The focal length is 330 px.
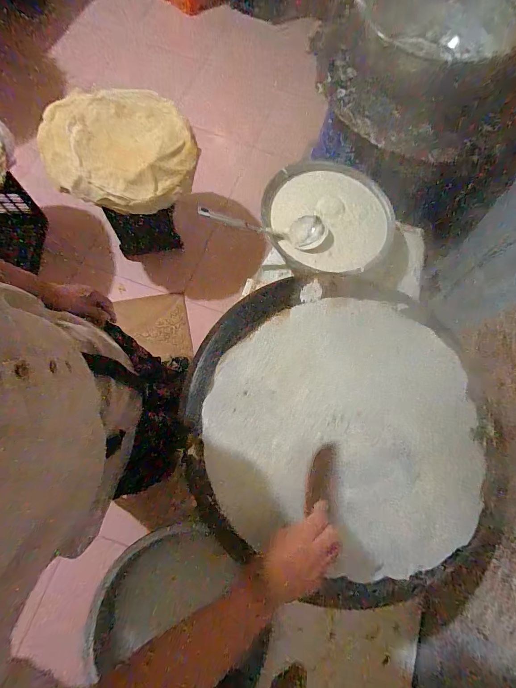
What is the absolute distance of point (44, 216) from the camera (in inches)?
52.75

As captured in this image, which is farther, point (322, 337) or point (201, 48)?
point (201, 48)

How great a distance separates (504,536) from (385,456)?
10.69 inches

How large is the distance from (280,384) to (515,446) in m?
0.463

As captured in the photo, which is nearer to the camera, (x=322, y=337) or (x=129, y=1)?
(x=322, y=337)

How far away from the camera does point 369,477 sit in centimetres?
51.5

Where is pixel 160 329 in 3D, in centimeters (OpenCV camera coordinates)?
(-40.4, -5.8, 134.9)

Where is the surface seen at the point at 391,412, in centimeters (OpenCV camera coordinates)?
(22.1, 11.4, 54.1)

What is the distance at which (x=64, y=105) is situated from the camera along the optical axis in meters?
1.007

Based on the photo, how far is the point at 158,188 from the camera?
1.028 m

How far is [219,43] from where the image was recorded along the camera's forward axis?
1240 millimetres

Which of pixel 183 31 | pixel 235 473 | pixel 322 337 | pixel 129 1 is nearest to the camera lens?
pixel 235 473

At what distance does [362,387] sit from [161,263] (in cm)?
112.1

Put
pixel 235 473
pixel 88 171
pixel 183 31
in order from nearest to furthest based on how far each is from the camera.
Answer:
pixel 235 473 < pixel 88 171 < pixel 183 31

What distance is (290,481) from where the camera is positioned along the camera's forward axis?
19.76 inches

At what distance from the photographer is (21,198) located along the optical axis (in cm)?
130.3

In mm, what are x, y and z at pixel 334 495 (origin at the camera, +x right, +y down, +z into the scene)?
(116, 229, 493)

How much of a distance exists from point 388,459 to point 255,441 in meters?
0.217

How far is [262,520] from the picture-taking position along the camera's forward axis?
47.8cm

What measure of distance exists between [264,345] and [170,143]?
2.723 feet

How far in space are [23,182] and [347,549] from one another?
5.381 feet

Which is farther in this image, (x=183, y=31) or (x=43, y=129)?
(x=183, y=31)

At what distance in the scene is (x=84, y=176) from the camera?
96.5 cm
